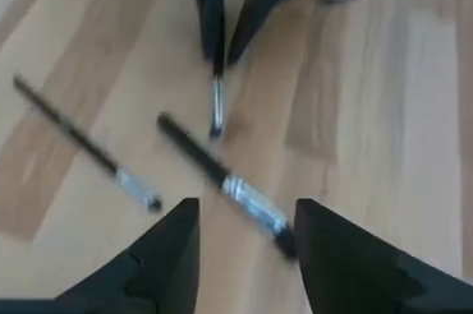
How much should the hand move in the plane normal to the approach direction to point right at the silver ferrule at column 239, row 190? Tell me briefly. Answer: The gripper should go 1.0cm to the right and 6.9cm down.
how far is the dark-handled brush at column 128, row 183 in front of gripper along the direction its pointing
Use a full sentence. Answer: Projected onto the approach axis, the distance from the fingertips to the dark-handled brush at column 128, row 183 comes to 14.6cm.
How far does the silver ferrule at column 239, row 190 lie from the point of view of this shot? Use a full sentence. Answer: The silver ferrule at column 239, row 190 is at a depth of 26.9cm.
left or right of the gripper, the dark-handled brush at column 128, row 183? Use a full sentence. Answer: Measured against the claw, the dark-handled brush at column 128, row 183 lies left.
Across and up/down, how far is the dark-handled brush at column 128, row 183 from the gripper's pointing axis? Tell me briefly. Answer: It's 6.2cm to the left and 6.4cm down.
